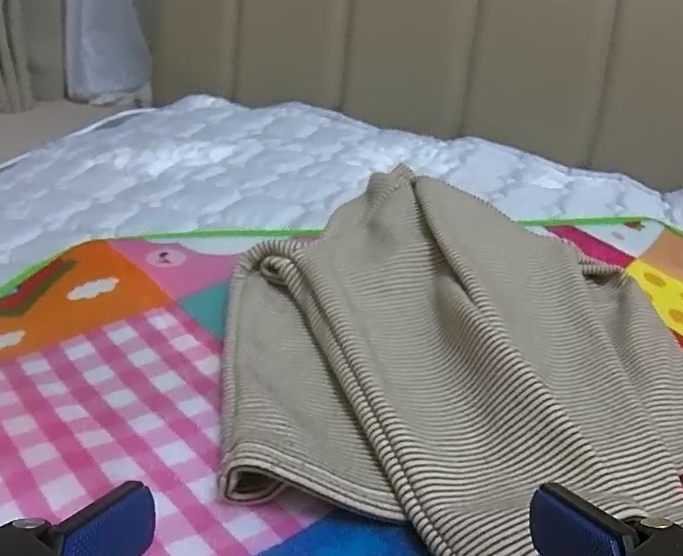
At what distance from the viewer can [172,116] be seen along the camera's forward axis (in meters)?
0.833

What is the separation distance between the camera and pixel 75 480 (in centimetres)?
23.1

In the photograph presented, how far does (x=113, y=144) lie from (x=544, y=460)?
0.642m

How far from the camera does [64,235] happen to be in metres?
0.494

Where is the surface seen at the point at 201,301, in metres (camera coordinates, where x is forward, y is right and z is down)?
(0.397, -0.096, 0.015)

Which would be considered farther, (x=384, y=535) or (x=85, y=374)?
(x=85, y=374)

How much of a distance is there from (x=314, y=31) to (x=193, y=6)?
0.223 m

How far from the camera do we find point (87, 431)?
266mm

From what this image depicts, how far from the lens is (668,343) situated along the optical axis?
0.370 m

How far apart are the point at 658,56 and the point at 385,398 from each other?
66.1cm

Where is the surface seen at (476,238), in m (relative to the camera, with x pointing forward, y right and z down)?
(0.406, 0.094, -0.029)

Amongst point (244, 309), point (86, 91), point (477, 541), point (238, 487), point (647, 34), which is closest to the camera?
point (477, 541)

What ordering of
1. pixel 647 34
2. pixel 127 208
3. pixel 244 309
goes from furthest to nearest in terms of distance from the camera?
pixel 647 34, pixel 127 208, pixel 244 309

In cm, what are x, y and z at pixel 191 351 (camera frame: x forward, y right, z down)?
(34.9, -9.1, 4.4)

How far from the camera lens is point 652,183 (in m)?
0.737

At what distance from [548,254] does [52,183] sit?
1.678 ft

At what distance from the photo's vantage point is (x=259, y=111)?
861mm

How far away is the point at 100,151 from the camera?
0.669m

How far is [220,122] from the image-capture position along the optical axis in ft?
2.647

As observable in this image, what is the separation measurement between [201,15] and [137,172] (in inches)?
16.05

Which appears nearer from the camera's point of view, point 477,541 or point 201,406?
point 477,541

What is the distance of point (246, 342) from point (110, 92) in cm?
136.5

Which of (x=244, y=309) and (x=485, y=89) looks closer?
(x=244, y=309)
